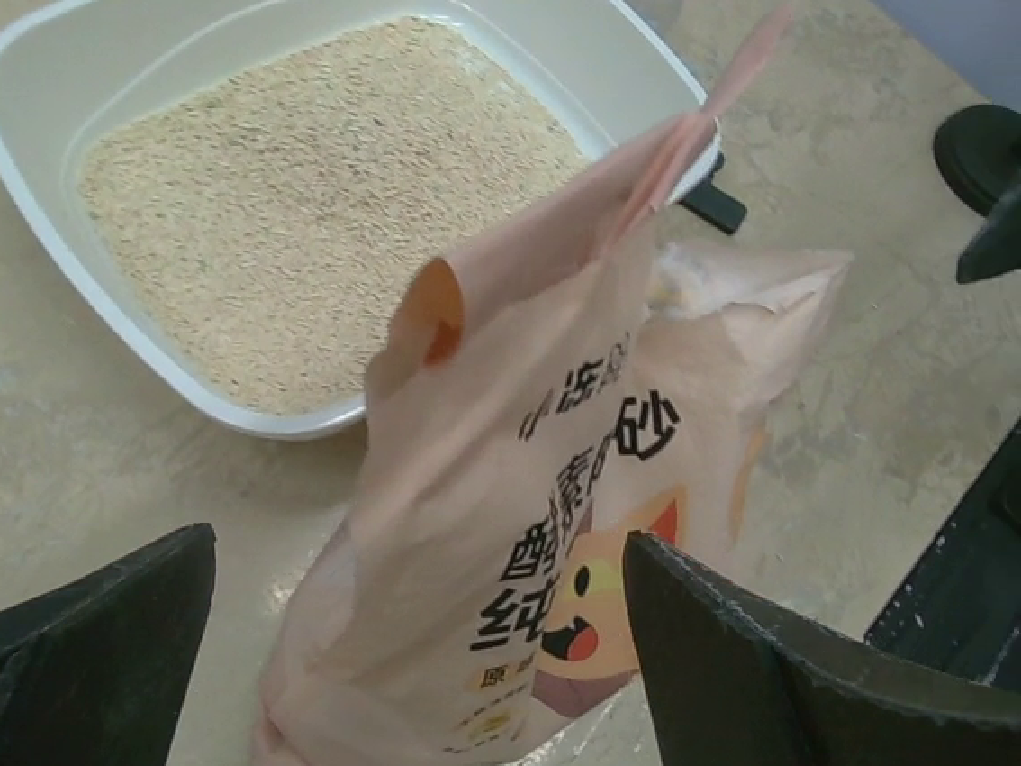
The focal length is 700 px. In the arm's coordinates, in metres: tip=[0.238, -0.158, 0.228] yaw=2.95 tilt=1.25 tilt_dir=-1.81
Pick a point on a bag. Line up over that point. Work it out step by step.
Bag: pixel (575, 381)
Where the gripper would land: (417, 543)
Offset right in the image: about 0.033 m
Offset up in the image: about 0.035 m
Image right, in the arm's axes = (cos(yaw), sin(yaw)) = (cos(2.95), sin(2.95)) = (-0.982, 0.190)
Image up, in the arm's axes = (-sin(yaw), cos(yaw)) = (-0.190, -0.982)
Move = offset right * image right + offset up * image up = 0.033 * (-0.982, 0.190) + 0.035 * (-0.190, -0.982) = (-0.039, -0.028) m
Target = tip + move = (0.238, -0.158) + (-0.039, -0.028) = (0.199, -0.186) m
Distance to move = sqrt((-0.039)^2 + (-0.028)^2) = 0.048 m
Lined up before the move (within 0.02 m)? 0.048 >= 0.02, so no
